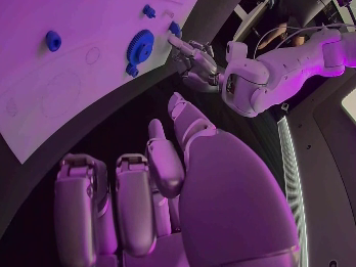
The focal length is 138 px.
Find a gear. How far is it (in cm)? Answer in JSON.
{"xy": [139, 45], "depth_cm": 20.5}
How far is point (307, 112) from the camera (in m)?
2.092
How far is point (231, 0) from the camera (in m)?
0.402
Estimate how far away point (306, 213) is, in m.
1.197
